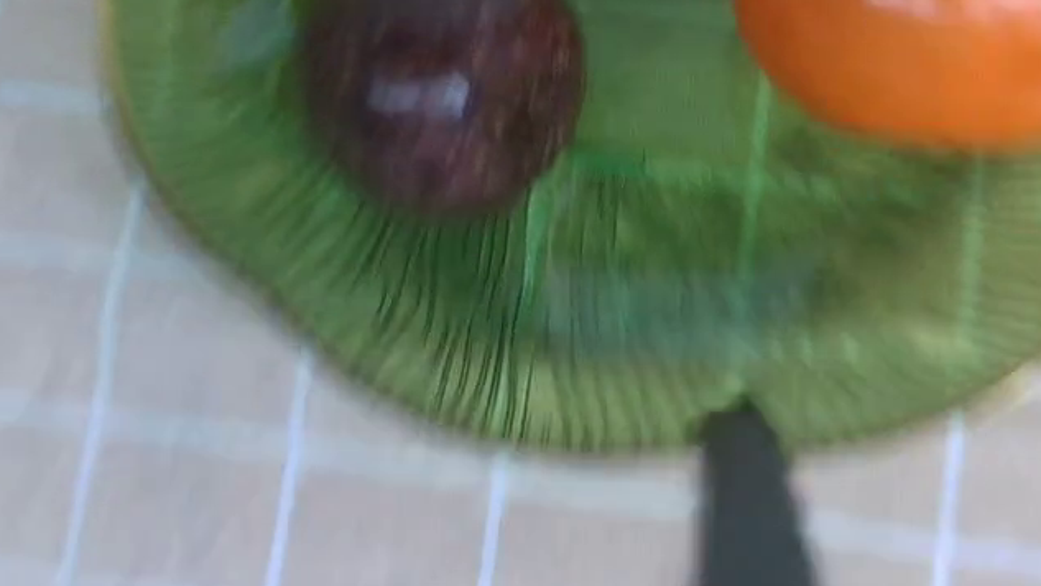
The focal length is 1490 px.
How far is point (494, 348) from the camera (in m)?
0.329
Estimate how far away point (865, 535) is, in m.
0.325
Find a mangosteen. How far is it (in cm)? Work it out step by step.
Pixel: (441, 46)
Edges: (300, 76), (584, 76)
Size in the image = 584 − 300 = 284 px
Actual size ≈ 5.9 cm
Distance = focal length × actual size / size in the image = 1490 × 5.9 / 284 = 31.0 cm
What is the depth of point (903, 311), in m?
0.316
